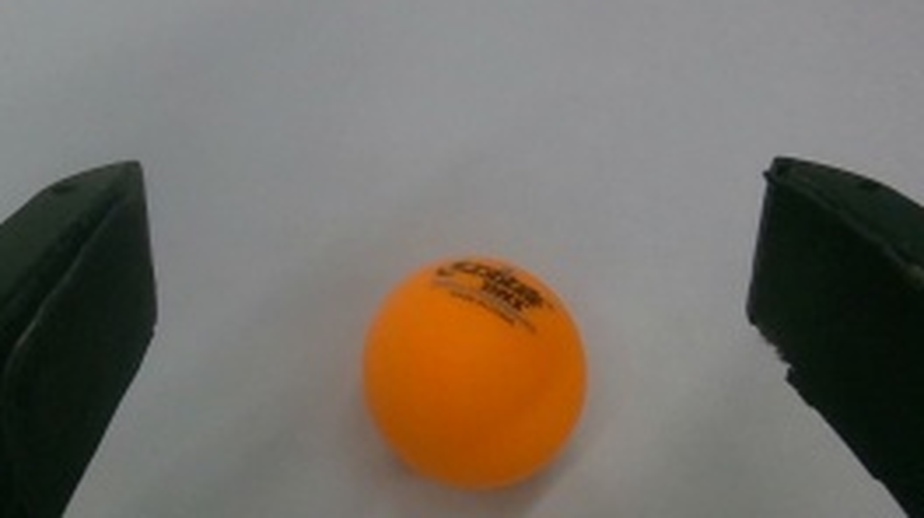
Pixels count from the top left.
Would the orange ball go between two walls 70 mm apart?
yep

